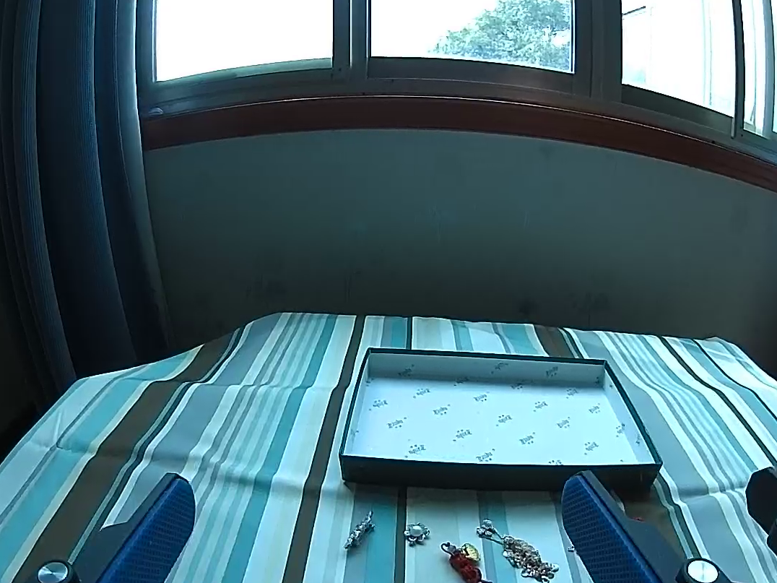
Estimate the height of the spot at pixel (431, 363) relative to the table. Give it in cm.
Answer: 1.9
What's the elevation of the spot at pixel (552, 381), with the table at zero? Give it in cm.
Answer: 0.0
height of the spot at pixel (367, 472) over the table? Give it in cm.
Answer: 1.7
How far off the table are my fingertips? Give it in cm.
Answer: 23.3
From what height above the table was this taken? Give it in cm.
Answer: 32.9
